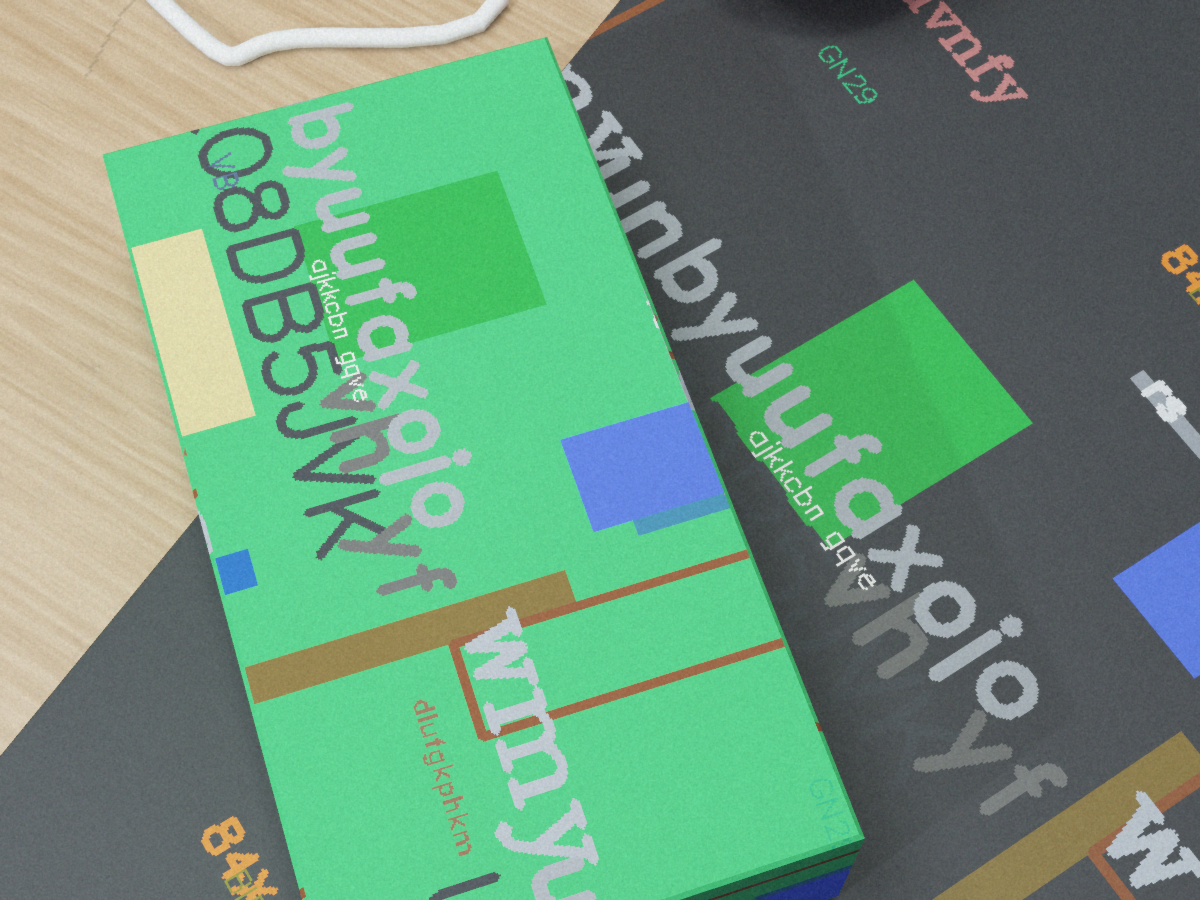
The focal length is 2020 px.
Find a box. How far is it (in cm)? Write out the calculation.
Pixel: (469, 508)
Edges: (220, 592), (714, 459)
Size in the image = sqrt((714 - 220)^2 + (592 - 459)^2) = 512 px
Actual size: about 8.9 cm
Distance from the camera = focal length * actual size / size in the image = 2020 * 8.9 / 512 = 35.1 cm
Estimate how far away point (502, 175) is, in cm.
38.5
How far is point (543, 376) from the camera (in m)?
0.366
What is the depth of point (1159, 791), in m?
0.374
